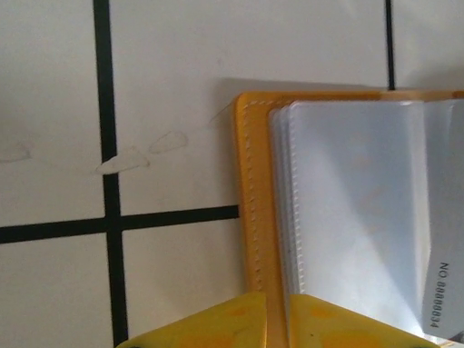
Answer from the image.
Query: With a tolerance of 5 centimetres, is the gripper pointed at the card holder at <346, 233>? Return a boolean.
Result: true
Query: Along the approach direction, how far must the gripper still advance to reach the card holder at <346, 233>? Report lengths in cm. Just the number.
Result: 3
